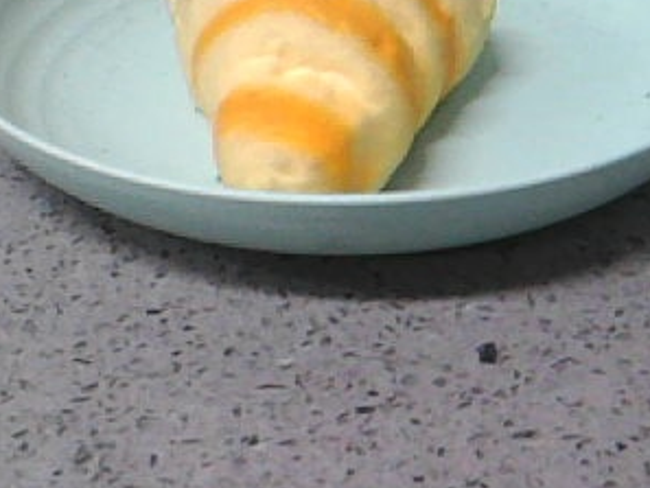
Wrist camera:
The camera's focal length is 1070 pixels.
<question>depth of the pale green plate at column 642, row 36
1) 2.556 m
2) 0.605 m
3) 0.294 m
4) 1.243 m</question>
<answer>3</answer>
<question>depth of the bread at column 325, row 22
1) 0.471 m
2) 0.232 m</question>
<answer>2</answer>
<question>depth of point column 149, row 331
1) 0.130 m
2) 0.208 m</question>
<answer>2</answer>
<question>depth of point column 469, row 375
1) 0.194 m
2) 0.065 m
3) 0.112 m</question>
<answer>1</answer>
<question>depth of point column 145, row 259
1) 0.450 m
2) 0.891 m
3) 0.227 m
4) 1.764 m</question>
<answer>3</answer>
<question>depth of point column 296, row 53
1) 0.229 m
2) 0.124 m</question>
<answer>1</answer>
